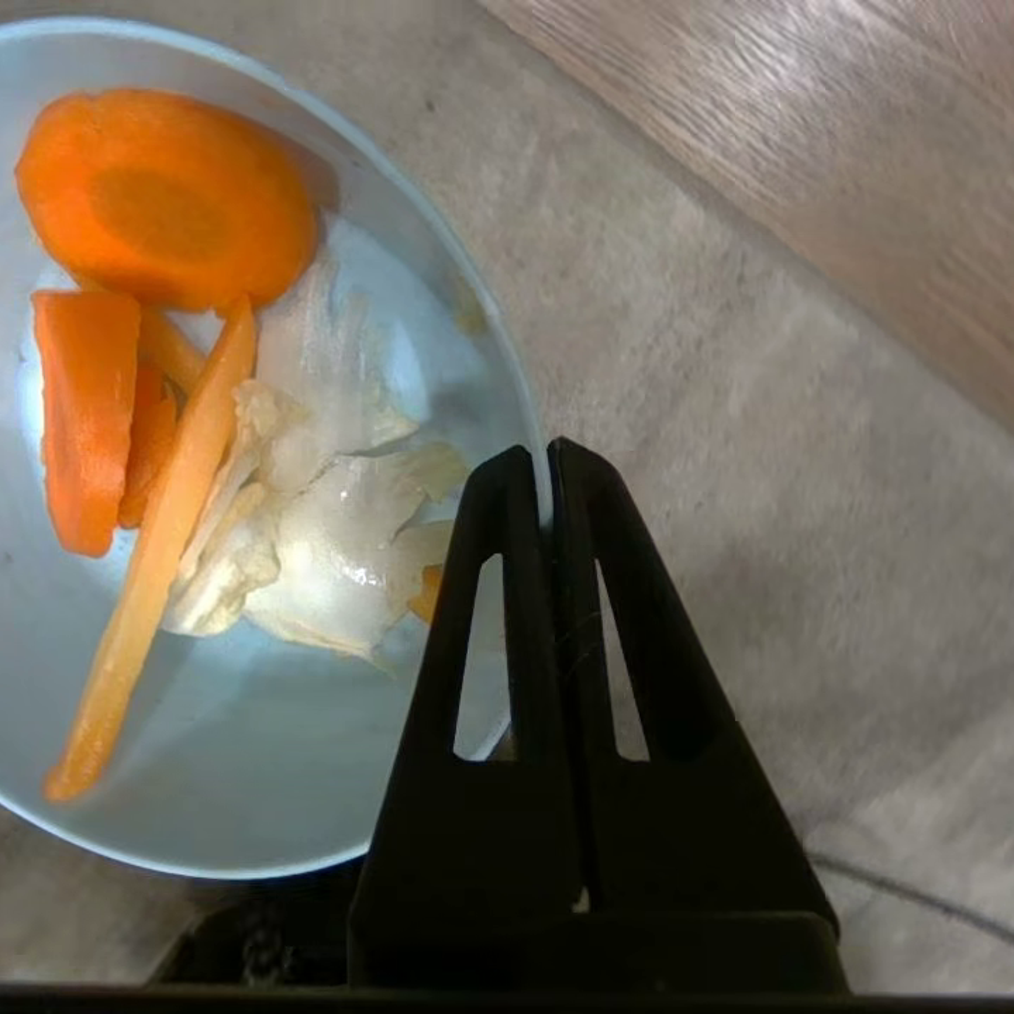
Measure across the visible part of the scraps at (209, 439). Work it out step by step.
True span ~ 5.9 cm
Endpoints: (41, 448), (415, 430)
Span in the image = sqrt((415 - 41)**2 + (448 - 430)**2) = 374 px
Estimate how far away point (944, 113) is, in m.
0.560
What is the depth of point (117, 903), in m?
0.823
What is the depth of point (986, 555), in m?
0.648
